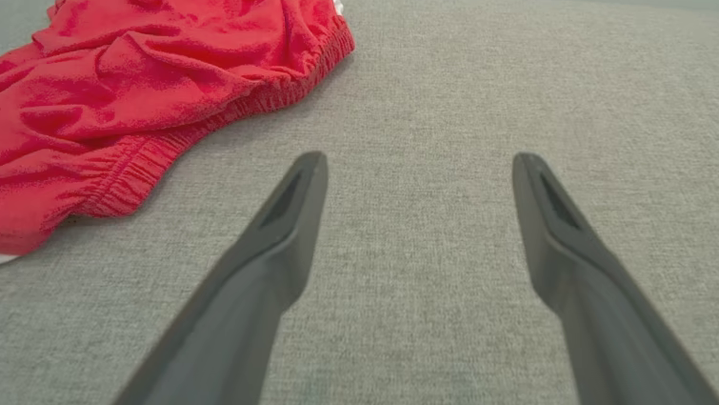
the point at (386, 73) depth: 27.1 centimetres
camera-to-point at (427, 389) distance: 15.9 centimetres
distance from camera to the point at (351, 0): 35.6 centimetres
